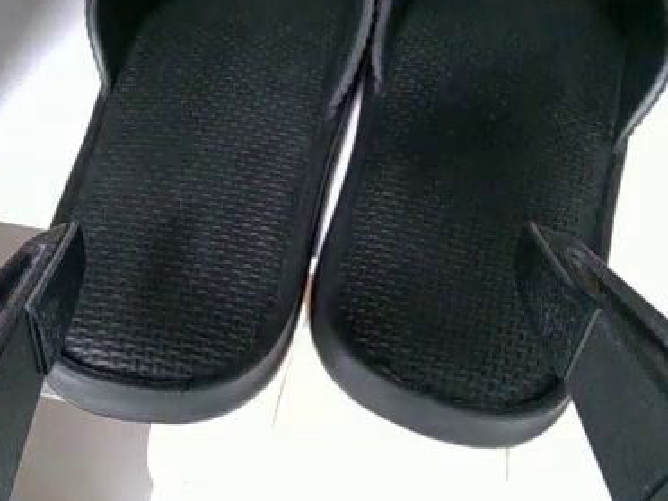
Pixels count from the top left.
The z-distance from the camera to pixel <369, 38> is 7.6 inches.
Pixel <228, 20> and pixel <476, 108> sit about 3.4 inches from each other.
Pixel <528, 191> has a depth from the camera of 6.8 inches.
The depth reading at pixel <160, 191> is 6.5 inches.
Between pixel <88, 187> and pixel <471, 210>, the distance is 4.3 inches.
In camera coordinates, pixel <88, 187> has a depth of 6.5 inches.
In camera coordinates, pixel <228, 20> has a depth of 7.7 inches.
